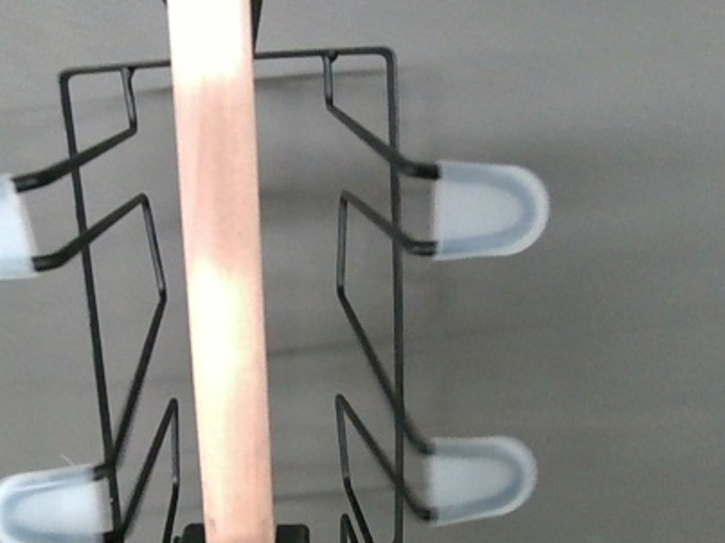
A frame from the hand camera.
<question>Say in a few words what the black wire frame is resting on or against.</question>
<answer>A plain grey surface</answer>
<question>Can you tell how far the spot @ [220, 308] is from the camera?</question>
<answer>Its depth is about 12.2 cm.</answer>
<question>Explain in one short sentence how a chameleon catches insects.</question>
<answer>A chameleon catches insects by shooting out its long, sticky tongue.</answer>
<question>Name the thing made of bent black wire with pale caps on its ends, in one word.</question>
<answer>Rack</answer>
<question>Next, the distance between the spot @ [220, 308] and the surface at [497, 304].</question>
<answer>Best guess: 27.7 cm.</answer>
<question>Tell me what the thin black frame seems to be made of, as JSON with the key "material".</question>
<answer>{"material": "metal"}</answer>
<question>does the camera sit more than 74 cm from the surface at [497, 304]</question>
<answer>No</answer>
